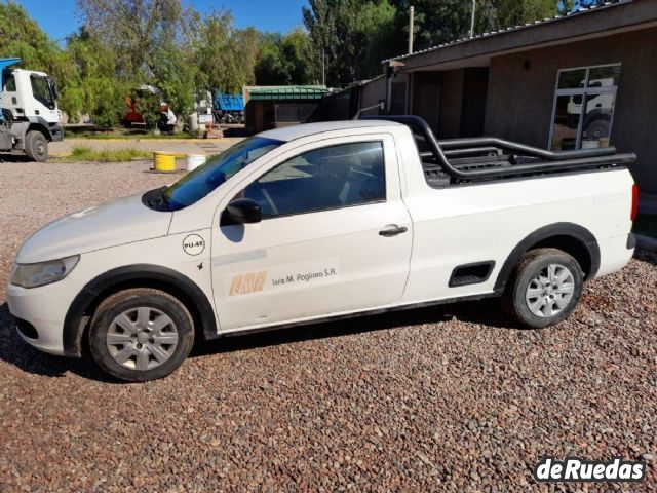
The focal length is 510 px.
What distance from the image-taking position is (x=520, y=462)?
270cm

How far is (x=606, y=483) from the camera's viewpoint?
2.57 m

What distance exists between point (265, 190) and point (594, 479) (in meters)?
2.56

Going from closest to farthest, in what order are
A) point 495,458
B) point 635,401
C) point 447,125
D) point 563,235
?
point 495,458, point 635,401, point 563,235, point 447,125

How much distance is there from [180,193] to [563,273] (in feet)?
10.1

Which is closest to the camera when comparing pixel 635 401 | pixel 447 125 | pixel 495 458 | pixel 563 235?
pixel 495 458

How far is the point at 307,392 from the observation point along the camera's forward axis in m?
3.35

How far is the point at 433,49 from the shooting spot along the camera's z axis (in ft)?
51.6

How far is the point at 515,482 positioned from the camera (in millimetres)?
2561

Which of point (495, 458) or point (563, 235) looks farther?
point (563, 235)

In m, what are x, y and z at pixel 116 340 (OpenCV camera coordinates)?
(-1.38, 0.61, 3.35)

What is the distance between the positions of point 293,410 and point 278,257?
3.23 feet

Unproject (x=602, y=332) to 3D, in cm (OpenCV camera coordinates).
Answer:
(221, 69, 414)

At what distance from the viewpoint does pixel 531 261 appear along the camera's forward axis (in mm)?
4008

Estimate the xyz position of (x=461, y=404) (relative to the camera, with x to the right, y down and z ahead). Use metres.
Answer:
(0.83, 0.98, 3.20)

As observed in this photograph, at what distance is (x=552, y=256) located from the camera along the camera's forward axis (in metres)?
4.05

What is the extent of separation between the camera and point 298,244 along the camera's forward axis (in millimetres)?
3467

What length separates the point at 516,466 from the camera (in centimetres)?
267

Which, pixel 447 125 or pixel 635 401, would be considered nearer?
pixel 635 401

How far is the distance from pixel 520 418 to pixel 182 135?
31.3 metres

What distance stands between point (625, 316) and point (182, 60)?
33049 mm

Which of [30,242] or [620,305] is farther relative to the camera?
[620,305]

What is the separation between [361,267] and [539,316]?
1.63 meters
